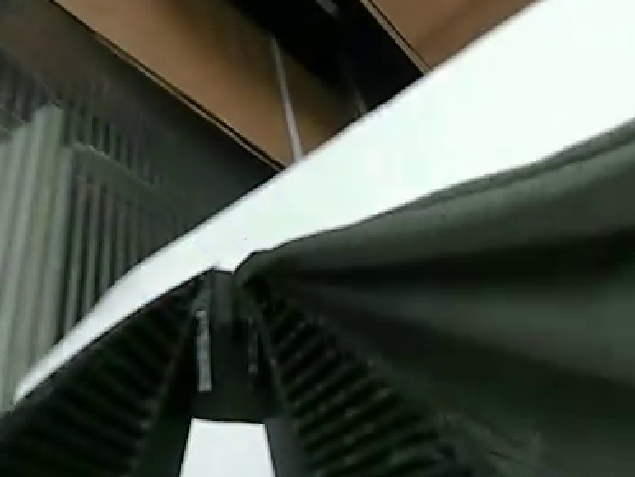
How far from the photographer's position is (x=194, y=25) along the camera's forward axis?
1530 mm

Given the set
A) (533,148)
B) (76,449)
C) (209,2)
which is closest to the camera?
(76,449)

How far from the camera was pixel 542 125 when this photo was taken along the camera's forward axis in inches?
20.21

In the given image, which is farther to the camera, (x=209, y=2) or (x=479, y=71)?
(x=209, y=2)

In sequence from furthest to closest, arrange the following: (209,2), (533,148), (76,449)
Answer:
(209,2)
(533,148)
(76,449)

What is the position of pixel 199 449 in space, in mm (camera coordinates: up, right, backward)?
(-150, -84, -542)

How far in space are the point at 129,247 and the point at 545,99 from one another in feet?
2.502

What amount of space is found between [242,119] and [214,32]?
24.6 cm

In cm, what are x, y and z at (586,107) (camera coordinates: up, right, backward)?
(8.6, 17.5, -50.2)

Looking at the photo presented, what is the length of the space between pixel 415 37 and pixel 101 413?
1531mm

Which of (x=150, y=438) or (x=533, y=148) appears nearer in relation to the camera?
(x=150, y=438)

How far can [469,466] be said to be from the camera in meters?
0.089

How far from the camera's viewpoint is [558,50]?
538 mm

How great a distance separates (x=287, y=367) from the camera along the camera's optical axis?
4.09 inches

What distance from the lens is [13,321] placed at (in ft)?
2.959

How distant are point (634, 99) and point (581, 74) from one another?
0.044 meters

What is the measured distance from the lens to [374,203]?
0.559m

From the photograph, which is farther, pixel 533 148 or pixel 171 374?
pixel 533 148

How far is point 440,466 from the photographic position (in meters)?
0.088

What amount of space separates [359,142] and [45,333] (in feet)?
1.759

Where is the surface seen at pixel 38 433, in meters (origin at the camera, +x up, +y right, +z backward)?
(-0.023, -0.033, -0.089)

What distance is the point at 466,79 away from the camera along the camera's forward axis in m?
0.572

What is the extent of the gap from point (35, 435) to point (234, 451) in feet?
1.496
